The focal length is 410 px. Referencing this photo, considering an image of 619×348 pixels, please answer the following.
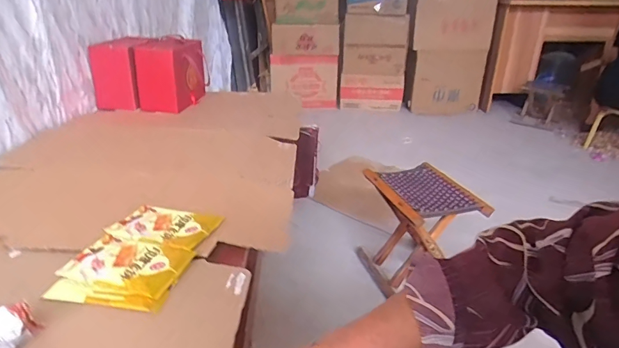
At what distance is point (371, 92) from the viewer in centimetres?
276.5

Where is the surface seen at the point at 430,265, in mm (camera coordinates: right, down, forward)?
(109, 82, 370)

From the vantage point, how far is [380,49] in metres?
2.688

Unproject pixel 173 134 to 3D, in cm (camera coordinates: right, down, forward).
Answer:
(-33.8, -9.9, 102.0)

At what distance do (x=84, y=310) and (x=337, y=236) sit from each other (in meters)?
1.101

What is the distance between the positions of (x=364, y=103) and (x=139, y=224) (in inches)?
91.59

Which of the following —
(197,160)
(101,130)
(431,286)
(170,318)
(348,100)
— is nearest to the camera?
(431,286)

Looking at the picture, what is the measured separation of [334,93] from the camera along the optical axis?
2.829m

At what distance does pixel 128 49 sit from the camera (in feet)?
3.955

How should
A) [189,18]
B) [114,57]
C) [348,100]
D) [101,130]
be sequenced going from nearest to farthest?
[101,130], [114,57], [189,18], [348,100]

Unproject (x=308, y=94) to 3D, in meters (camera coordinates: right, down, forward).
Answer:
(-0.007, -0.560, 2.886)

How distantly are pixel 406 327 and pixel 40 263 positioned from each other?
0.507 metres

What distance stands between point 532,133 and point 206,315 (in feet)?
8.137

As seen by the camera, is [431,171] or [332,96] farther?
[332,96]

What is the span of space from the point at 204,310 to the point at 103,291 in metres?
0.130

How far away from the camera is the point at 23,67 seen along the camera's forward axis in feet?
3.205

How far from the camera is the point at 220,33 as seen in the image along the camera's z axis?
2.518 metres

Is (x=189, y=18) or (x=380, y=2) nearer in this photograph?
(x=189, y=18)

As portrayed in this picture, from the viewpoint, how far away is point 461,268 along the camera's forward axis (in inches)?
14.17

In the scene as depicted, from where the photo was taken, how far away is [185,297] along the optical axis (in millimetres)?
526

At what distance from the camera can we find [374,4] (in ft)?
8.436

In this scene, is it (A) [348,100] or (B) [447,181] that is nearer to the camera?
(B) [447,181]

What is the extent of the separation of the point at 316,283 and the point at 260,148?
0.496 meters
